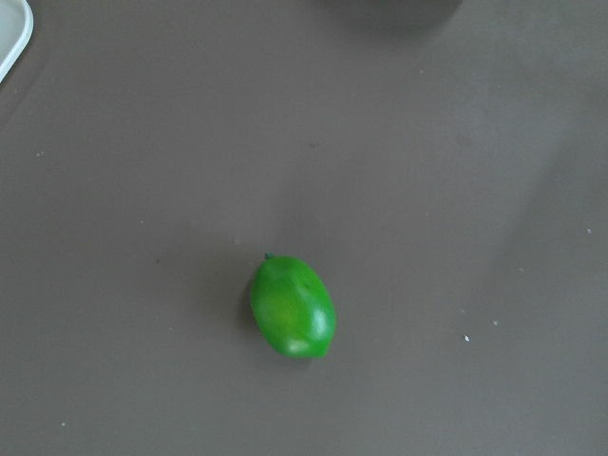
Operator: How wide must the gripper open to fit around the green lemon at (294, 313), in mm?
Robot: 52 mm.
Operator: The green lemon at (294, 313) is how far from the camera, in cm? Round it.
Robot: 27 cm.
